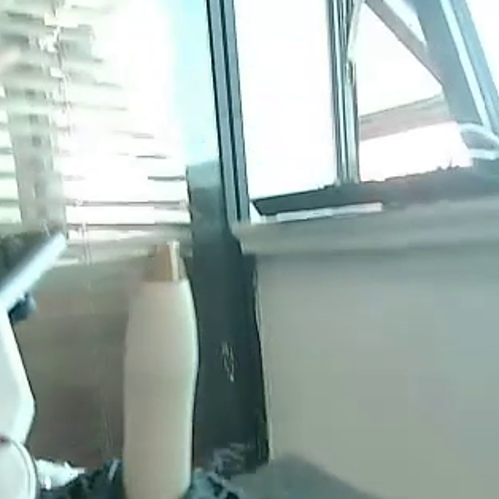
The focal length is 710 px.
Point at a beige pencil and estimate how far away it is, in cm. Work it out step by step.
Pixel: (153, 442)
Endpoints: (124, 484), (188, 487)
Span in pixels = √((188 - 124)² + (487 - 484)²) = 64 px
Physical span ≈ 1.1 cm
Distance = focal length · physical span / span in pixels = 710 · 1.1 / 64 = 12.2 cm
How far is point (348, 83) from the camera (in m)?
0.784
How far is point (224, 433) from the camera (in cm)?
89.3
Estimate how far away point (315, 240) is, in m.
0.734
